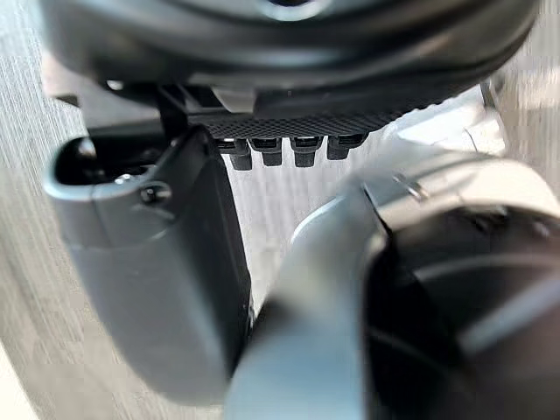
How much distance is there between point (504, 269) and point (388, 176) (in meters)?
0.059

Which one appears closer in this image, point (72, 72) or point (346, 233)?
point (72, 72)

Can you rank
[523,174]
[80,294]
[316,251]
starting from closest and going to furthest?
1. [316,251]
2. [523,174]
3. [80,294]

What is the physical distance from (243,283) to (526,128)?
2.117ft

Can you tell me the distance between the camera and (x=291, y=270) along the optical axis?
3.30 inches

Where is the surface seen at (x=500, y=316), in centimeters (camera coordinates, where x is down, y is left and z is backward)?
(3.7, -7.8, -9.6)

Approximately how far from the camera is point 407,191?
15.8 centimetres

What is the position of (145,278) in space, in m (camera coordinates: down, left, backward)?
(0.012, 0.025, -0.047)

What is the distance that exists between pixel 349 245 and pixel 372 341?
0.115ft

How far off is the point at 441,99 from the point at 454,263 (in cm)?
11.1

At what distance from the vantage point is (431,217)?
149mm

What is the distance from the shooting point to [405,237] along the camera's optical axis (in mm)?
147

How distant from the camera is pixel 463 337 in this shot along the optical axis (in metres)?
0.097

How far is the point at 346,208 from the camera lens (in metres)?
0.101

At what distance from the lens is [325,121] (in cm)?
7.6

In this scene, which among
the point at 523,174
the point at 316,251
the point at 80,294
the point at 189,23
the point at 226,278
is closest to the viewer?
the point at 189,23

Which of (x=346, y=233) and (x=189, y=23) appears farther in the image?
(x=346, y=233)

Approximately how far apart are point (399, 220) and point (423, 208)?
0.053 ft

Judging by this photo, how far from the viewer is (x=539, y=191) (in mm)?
114

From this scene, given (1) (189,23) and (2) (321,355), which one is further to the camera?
(2) (321,355)

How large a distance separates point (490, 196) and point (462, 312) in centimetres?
6.6

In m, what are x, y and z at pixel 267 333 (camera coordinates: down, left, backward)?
(0.032, 0.005, -0.069)

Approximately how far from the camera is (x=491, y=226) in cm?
14.2
